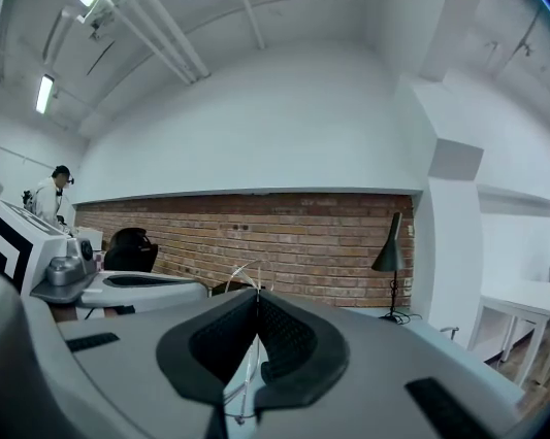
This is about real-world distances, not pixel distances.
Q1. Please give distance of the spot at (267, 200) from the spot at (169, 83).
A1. 2.200 m

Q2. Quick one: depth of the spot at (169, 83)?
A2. 1.407 m

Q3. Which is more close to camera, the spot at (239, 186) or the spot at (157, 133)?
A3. the spot at (239, 186)

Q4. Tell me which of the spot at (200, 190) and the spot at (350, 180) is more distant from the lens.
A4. the spot at (200, 190)

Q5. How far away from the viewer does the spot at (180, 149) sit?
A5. 1.101 m

